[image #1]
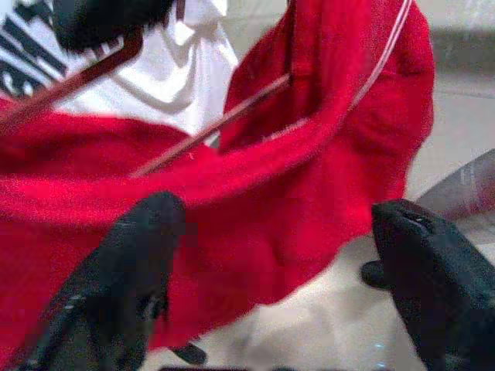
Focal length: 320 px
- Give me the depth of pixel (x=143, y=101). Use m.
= 0.632
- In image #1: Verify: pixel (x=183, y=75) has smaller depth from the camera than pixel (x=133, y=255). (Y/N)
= N.
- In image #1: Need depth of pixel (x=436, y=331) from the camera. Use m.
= 0.068
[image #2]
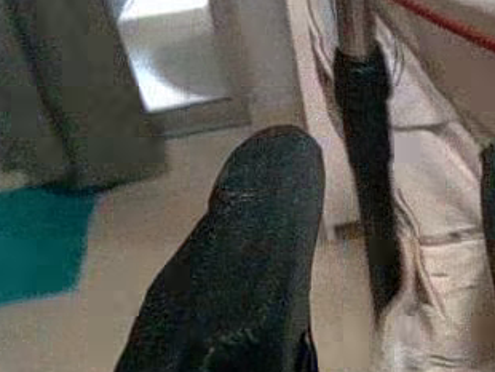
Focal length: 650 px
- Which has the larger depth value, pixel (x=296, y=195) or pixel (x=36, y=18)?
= pixel (x=36, y=18)
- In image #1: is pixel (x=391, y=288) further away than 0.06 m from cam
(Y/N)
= Y.
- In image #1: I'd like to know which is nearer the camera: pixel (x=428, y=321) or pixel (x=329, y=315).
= pixel (x=428, y=321)
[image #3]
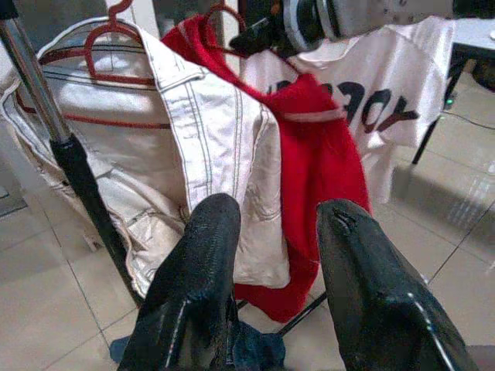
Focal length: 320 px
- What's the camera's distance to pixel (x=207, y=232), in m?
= 0.075
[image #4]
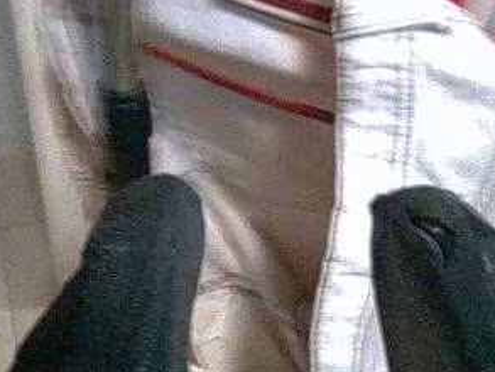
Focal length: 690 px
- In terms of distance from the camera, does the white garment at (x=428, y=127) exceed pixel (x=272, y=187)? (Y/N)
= N.
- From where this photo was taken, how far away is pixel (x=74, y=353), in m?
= 0.063
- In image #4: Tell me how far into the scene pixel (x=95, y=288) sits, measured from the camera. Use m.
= 0.070
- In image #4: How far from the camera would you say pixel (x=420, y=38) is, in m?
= 0.306
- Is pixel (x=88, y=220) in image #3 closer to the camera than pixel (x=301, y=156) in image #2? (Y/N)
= N.
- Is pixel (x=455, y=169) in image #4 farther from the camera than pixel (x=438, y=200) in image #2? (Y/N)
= N.
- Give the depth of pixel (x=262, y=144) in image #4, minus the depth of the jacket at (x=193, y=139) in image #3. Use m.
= 0.073
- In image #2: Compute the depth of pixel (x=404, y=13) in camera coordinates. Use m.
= 0.349
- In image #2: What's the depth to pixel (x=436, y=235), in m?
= 0.394
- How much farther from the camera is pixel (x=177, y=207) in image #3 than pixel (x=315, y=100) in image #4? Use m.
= 0.106
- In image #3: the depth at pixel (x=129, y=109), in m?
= 0.361
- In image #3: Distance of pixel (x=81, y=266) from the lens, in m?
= 1.082
